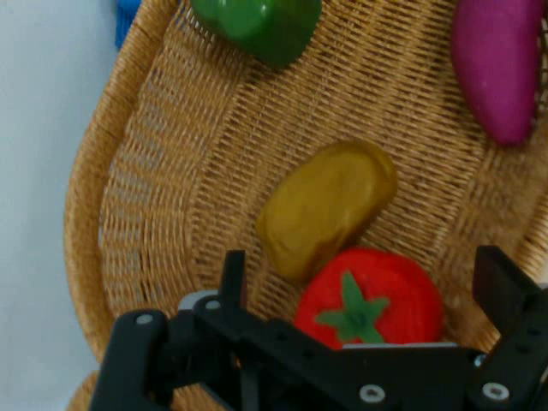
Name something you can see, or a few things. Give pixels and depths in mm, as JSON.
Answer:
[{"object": "magenta sweet potato", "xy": [499, 65], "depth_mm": 280}, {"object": "red tomato", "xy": [372, 295], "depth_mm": 247}, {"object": "brownish-yellow potato", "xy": [326, 206], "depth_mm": 278}]

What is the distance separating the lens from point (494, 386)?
0.319ft

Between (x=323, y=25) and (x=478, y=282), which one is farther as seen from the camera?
(x=323, y=25)

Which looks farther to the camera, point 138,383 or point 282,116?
point 282,116

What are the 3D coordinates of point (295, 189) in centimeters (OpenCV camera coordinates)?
(1.2, -0.8, 28.6)

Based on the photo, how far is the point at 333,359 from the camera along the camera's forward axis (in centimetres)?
10.7

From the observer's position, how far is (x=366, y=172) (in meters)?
0.27

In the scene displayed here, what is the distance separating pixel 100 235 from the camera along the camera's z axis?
1.109 ft

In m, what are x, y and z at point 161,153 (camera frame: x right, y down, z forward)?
(-0.076, -0.035, 0.349)

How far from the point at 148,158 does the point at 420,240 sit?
0.600ft

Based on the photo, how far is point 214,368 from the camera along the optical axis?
137 mm

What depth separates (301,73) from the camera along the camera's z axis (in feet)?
1.11

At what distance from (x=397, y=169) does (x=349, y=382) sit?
0.23 meters

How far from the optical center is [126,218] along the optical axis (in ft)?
1.13

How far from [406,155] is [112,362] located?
9.25 inches

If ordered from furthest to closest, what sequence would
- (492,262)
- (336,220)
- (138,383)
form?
(336,220) → (492,262) → (138,383)

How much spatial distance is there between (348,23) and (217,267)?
17.8 cm

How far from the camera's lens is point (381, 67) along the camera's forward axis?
12.74 inches
